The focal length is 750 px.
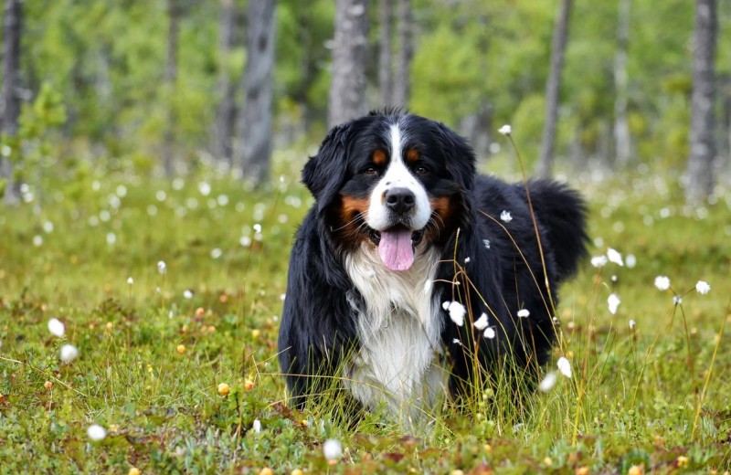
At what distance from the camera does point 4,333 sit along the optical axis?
13.6ft

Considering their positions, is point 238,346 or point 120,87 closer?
point 238,346

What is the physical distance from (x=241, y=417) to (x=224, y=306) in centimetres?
321

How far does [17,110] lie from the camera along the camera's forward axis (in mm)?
11547

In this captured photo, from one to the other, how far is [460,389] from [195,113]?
14761mm

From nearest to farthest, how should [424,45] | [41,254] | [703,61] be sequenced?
[41,254] → [703,61] → [424,45]

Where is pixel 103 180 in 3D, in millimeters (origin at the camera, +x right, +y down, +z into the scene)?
(-4410, -962, 12672)

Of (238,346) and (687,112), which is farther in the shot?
(687,112)

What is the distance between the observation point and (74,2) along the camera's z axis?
91.0 ft

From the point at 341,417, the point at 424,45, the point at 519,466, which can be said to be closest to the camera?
the point at 519,466

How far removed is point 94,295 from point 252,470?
13.3ft

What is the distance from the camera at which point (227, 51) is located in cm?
2138

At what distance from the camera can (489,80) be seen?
2884 centimetres

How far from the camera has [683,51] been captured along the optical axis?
1305 inches

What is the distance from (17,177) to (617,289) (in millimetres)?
6781

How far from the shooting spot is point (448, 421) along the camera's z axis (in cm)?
317

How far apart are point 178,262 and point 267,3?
7.52 m

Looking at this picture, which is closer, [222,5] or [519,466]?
[519,466]

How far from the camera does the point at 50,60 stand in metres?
26.9

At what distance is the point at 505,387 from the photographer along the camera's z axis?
133 inches

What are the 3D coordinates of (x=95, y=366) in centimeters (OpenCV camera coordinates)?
(-126, 60, 352)

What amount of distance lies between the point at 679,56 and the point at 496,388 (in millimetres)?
32905

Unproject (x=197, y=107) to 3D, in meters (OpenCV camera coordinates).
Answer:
(-3.75, -2.92, 16.84)
